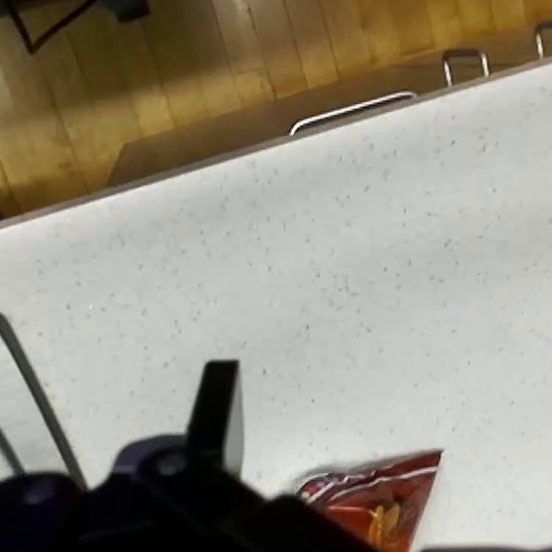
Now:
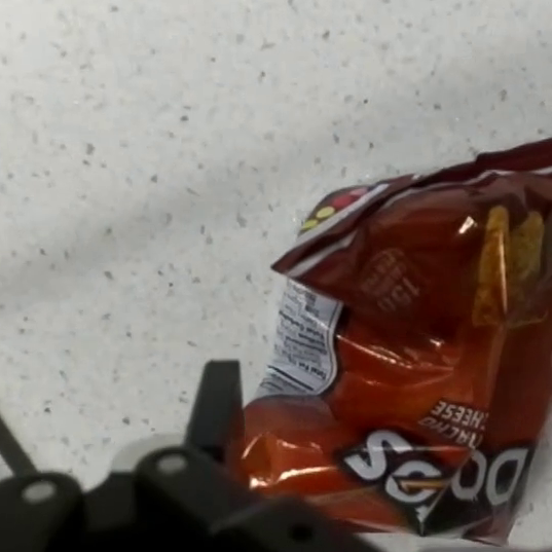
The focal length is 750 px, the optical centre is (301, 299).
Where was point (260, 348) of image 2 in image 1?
hidden
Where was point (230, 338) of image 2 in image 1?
hidden
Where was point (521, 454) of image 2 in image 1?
out of view
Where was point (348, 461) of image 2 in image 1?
out of view
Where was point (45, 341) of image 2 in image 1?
hidden
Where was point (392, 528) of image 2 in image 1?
out of view
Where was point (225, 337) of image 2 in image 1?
hidden
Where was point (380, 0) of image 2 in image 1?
[340, 388]
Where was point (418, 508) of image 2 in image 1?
out of view
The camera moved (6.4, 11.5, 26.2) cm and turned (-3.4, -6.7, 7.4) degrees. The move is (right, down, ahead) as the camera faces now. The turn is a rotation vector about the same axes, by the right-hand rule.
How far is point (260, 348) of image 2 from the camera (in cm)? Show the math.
Match in image 1: hidden, so can't triangulate
Depth by eye ≈ 26.5 cm
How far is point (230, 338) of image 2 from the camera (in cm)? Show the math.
Match in image 1: hidden, so can't triangulate
Depth by eye ≈ 26.2 cm
